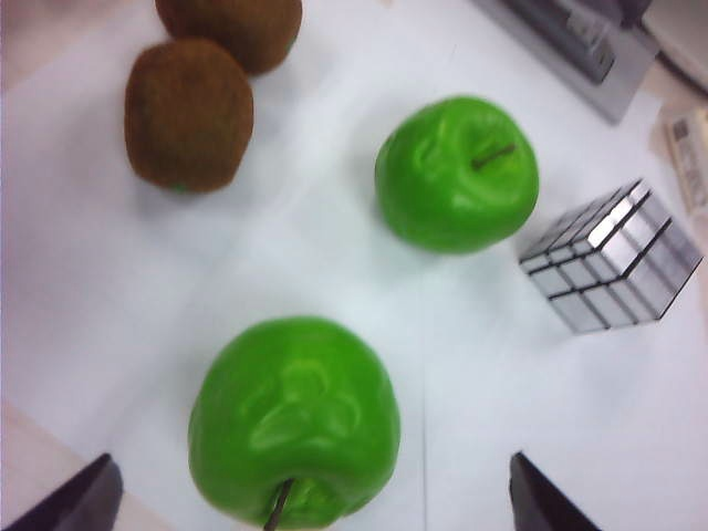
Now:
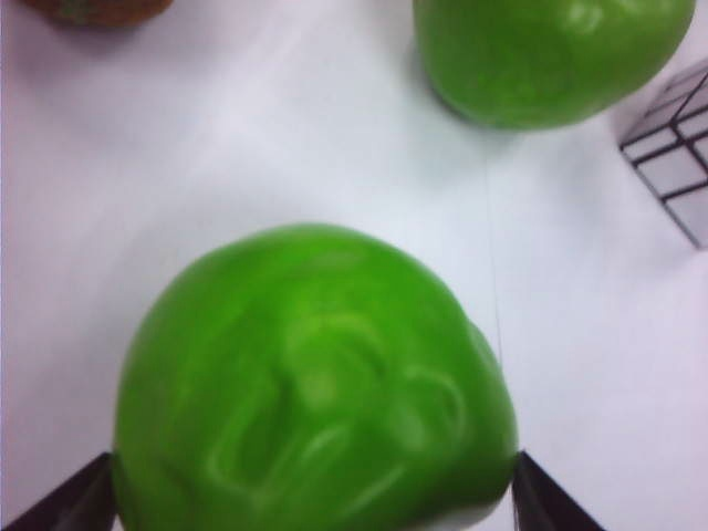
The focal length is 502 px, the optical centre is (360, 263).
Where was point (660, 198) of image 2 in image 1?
[548, 297]
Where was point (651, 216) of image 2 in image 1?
[540, 309]
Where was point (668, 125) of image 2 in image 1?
[544, 252]
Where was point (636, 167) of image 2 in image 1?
[531, 276]
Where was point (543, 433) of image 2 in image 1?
[451, 454]
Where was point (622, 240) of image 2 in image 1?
[517, 325]
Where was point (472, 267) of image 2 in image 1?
[409, 339]
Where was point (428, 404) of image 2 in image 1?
[345, 410]
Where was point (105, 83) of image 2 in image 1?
[188, 220]
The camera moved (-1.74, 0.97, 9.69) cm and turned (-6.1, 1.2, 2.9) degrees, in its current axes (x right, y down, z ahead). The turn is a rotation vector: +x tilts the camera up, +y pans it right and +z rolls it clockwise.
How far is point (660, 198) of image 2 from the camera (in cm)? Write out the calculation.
Match in image 1: (548, 297)
Lens distortion: small
With the camera's turn undone = (548, 297) rotated by (6.1, -1.2, -2.9) degrees = (536, 234)
Shift in x = 536 - 660 = -124 px
Pixels from centre = 536 - 360 = 176 px
Depth = (focal length * move right - pixels from centre * move ahead) / shift = (502 * (-1.74) - 176 * 9.69) / (-124) = (-873.48 - 1705.44) / (-124) = -2578.92 / (-124) = 20.8 cm
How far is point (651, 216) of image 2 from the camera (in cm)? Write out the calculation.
Match in image 1: (540, 309)
Lens distortion: small
With the camera's turn undone = (540, 309) rotated by (6.1, -1.2, -2.9) degrees = (528, 247)
Shift in x = 528 - 651 = -123 px
Pixels from centre = 528 - 360 = 168 px
Depth = (focal length * move right - pixels from centre * move ahead) / shift = (502 * (-1.74) - 168 * 9.69) / (-123) = (-873.48 - 1627.92) / (-123) = -2501.4 / (-123) = 20.3 cm
